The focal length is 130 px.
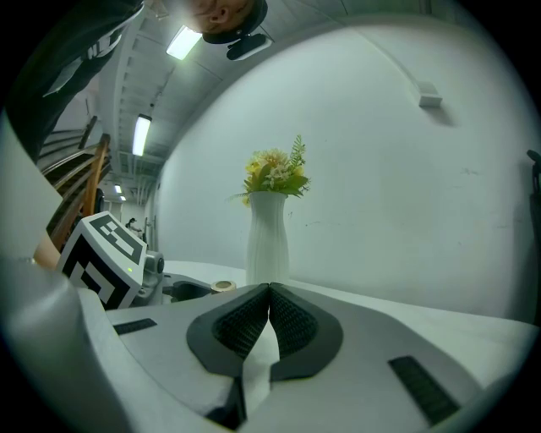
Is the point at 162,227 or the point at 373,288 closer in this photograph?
the point at 373,288

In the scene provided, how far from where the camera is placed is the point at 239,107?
2.198 ft

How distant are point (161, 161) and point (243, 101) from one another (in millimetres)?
3145

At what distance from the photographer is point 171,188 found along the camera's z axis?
4.798 feet

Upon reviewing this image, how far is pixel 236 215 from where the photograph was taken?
57.8cm

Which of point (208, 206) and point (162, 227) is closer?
point (208, 206)

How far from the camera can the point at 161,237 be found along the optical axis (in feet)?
5.442

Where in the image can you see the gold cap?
(224, 287)

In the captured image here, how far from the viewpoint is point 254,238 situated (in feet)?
0.741

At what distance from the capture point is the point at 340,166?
0.325m

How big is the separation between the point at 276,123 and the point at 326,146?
26.5cm

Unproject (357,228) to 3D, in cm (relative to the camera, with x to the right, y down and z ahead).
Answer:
(21.8, 3.3, 28.8)

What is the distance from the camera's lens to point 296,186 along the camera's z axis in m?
0.215

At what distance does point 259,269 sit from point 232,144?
698 mm

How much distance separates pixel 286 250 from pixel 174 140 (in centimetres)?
294.2

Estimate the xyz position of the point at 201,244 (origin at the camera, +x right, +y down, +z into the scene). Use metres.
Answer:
(-0.465, 0.194, 0.775)

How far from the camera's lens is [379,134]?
0.255m
